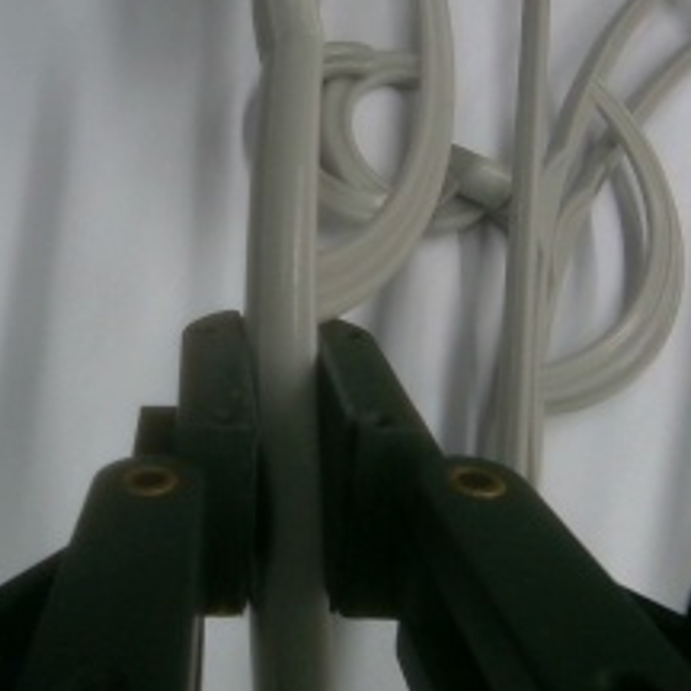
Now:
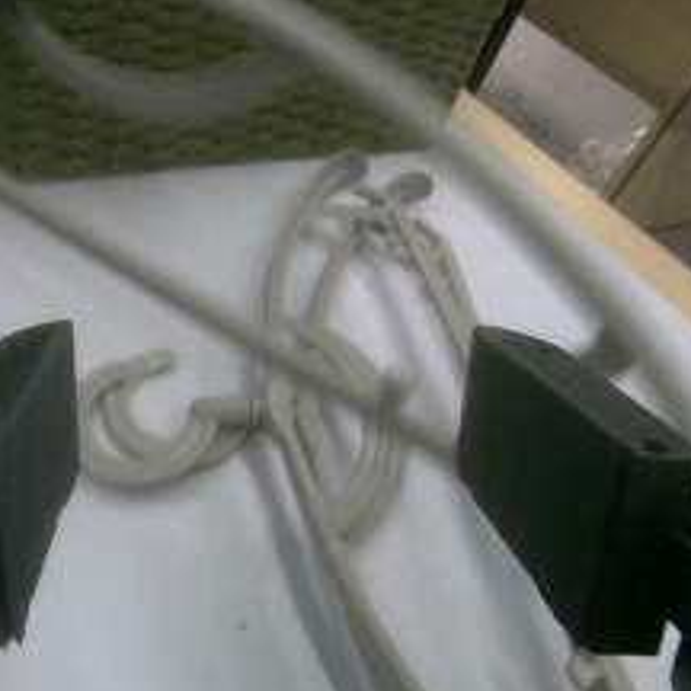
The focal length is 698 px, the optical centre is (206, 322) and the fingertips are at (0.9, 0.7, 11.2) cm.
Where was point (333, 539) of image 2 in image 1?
[530, 400]
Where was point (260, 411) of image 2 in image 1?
[509, 196]
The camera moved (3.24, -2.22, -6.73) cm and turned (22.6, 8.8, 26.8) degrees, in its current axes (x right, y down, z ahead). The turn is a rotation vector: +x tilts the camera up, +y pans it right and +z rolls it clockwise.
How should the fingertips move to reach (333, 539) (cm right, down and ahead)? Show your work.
In image 1: (530, 400)
Lens distortion: small
Without the rotation = (530, 400) rotated by (-22.6, -8.8, -26.8) degrees = (495, 539)
Disparity in x = 495 − 333 = 162 px
Pixels from centre = 495 − 206 = 289 px
Depth = (focal length × move right − pixels from centre × move ahead) ÷ disparity = (698 × 3.24 − 289 × (-6.73)) ÷ 162 = (2261.52 − (-1944.97)) ÷ 162 = 4206.49 ÷ 162 = 26.0 cm
Right of the camera = (x − centre x) × depth ÷ focal length = (333 − 206) × 26.0 ÷ 698 = 4.7 cm
Down from the camera = (y − centre y) × depth ÷ focal length = (539 − 322) × 26.0 ÷ 698 = 8.1 cm
Offset = (right, down, depth) − fingertips = (4.7, 8.1, 26.0) − (0.9, 0.7, 11.2) = (3.8, 7.4, 14.8) cm
Between the fingers? no
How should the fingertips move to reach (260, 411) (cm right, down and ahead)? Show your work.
In image 1: (509, 196)
Lens distortion: small
Without the rotation = (509, 196) rotated by (-22.6, -8.8, -26.8) degrees = (365, 373)
Disparity in x = 365 − 260 = 105 px
Pixels from centre = 365 − 206 = 159 px
Depth = (focal length × move right − pixels from centre × move ahead) ÷ disparity = (698 × 3.24 − 159 × (-6.73)) ÷ 105 = (2261.52 − (-1070.07)) ÷ 105 = 3331.59 ÷ 105 = 31.7 cm
Right of the camera = (x − centre x) × depth ÷ focal length = (260 − 206) × 31.7 ÷ 698 = 2.5 cm
Down from the camera = (y − centre y) × depth ÷ focal length = (411 − 322) × 31.7 ÷ 698 = 4.0 cm
Offset = (right, down, depth) − fingertips = (2.5, 4.0, 31.7) − (0.9, 0.7, 11.2) = (1.6, 3.3, 20.5) cm
Between the fingers? no
